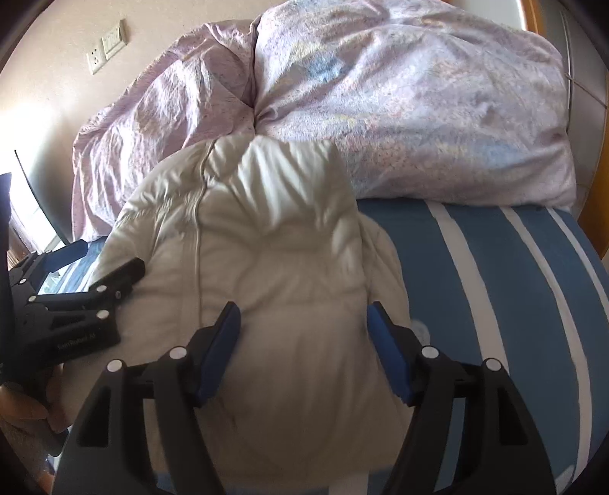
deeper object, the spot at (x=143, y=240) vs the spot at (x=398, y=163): spot at (x=398, y=163)
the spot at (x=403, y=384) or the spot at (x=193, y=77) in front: spot at (x=403, y=384)
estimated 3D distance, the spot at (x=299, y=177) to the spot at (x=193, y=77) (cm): 27.3
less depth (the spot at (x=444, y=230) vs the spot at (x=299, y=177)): spot at (x=299, y=177)
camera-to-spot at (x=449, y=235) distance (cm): 24.5
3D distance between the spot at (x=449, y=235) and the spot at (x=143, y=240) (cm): 31.8
